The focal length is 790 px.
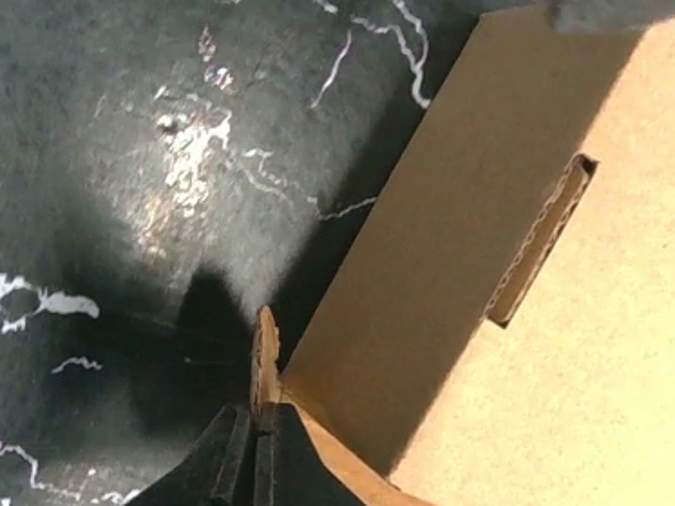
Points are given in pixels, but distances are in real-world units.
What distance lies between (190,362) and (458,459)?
63mm

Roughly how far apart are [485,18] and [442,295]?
0.219ft

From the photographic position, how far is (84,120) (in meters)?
0.146

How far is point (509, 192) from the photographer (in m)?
0.135

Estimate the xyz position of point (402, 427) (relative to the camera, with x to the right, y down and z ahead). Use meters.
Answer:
(0.011, 0.029, 0.127)

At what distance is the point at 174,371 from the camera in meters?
0.161

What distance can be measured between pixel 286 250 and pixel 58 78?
5.6 cm

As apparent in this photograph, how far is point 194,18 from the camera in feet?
0.496

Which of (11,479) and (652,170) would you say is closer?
(652,170)

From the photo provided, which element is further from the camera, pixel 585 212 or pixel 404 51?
pixel 404 51

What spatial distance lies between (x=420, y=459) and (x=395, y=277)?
0.039 metres

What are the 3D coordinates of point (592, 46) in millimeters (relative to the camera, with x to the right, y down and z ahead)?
(42, -34, 136)

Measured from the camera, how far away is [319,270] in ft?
0.557

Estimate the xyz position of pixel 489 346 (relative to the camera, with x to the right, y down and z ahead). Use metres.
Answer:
(0.024, 0.015, 0.126)

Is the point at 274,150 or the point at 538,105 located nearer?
the point at 538,105

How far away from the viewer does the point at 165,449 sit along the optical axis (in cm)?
16.4

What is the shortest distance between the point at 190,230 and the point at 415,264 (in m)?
0.046

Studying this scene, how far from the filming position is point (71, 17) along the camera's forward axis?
0.469 feet

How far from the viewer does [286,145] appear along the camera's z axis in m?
0.162

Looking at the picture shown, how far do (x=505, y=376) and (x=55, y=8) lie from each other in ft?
0.333

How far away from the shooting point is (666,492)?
0.143 meters
